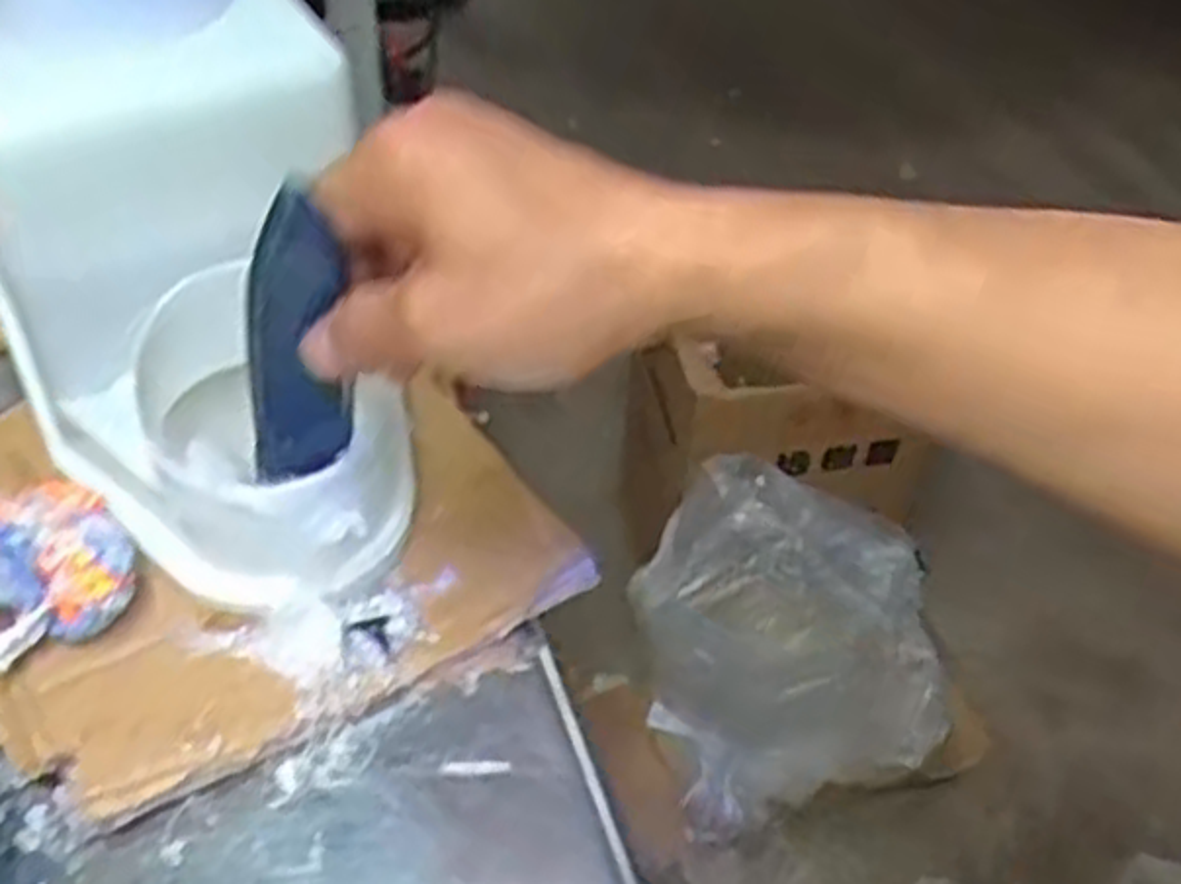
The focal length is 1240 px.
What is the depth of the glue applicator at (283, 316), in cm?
38.7
